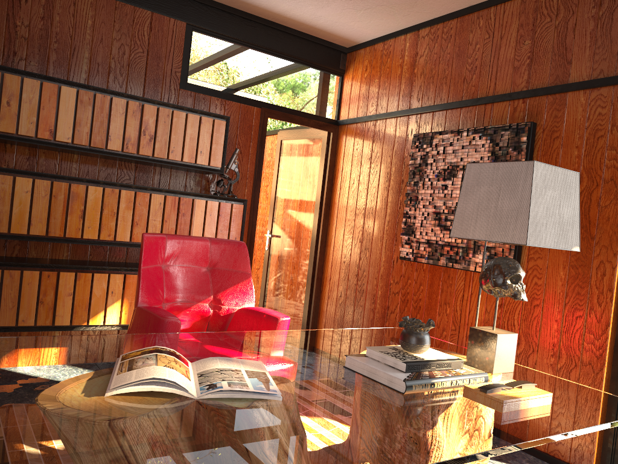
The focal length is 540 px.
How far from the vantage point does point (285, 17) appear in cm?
395

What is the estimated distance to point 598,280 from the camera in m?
2.63

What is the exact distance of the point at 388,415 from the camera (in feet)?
4.35

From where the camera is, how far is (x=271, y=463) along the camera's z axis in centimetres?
100

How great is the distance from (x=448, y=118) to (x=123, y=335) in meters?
2.54

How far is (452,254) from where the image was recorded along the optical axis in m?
3.30

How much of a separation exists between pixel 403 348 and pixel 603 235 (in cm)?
148

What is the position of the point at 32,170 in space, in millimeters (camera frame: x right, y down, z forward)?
(-1680, -376, 3250)

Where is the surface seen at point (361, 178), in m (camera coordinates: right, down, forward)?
(0.41, -0.42, 4.20)

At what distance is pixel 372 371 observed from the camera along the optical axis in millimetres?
1628

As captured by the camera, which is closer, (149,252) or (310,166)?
(149,252)

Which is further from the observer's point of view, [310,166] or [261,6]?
[310,166]

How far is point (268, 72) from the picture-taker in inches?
162

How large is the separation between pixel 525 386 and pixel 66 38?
3.20 meters

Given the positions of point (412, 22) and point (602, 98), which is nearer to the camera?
point (602, 98)

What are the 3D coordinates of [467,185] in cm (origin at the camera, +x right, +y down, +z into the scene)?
(57, -17, 193)

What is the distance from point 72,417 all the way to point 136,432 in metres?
0.15

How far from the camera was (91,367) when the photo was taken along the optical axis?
4.75ft

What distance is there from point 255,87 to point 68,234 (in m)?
1.78

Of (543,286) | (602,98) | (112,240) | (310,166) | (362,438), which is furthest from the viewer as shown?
(310,166)

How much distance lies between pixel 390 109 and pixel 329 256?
4.23ft

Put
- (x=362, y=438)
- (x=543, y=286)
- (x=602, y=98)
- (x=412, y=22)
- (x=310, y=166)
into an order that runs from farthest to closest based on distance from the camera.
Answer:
(x=310, y=166) → (x=412, y=22) → (x=543, y=286) → (x=602, y=98) → (x=362, y=438)

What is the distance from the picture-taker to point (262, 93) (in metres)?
4.11
